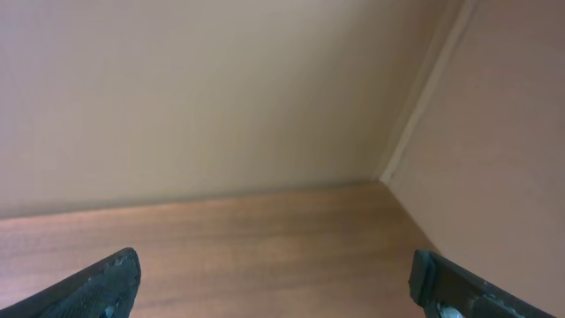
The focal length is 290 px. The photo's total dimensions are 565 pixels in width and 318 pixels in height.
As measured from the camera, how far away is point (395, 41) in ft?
1.90

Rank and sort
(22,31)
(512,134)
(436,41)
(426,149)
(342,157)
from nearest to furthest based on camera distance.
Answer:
(22,31) → (512,134) → (436,41) → (426,149) → (342,157)

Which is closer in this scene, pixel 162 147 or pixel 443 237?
pixel 162 147

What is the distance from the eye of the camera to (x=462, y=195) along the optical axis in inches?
22.94

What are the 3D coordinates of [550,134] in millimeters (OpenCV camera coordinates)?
(417, -37, 437)

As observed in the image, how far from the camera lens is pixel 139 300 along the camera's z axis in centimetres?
46.9

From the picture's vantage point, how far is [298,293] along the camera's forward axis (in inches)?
20.31

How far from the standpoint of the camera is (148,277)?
1.647 ft

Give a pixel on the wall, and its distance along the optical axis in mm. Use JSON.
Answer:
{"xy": [222, 98], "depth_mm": 547}

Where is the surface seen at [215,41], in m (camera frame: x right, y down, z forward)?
(-0.108, -0.197, 0.483)

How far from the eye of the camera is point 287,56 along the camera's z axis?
534 millimetres

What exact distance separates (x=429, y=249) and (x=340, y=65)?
0.45m

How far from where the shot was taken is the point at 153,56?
0.47 m

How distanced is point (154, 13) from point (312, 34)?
267 mm

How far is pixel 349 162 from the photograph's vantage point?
75.2 cm

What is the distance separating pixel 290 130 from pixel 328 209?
8.60 inches

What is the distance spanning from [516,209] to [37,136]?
0.84m

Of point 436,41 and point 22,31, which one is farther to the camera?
point 436,41
